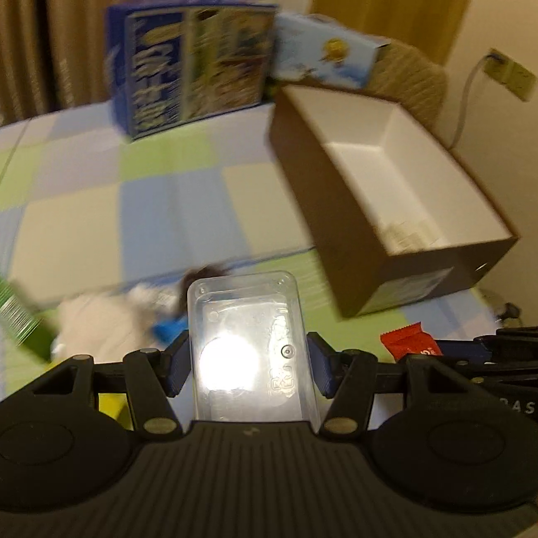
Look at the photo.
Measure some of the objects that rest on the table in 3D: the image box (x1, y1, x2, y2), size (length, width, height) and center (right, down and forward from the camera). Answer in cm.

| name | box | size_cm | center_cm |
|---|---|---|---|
| dark brown object | [269, 90, 518, 317] | [38.1, 19.1, 11.3] | [10.2, -6.1, 35.1] |

